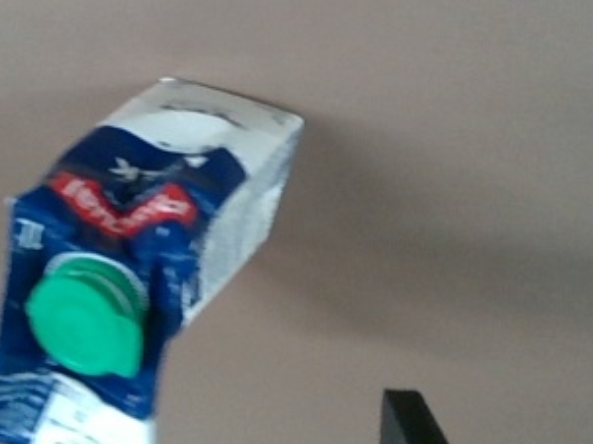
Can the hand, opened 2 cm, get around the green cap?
No.

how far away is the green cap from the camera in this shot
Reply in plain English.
20.0 cm or so.

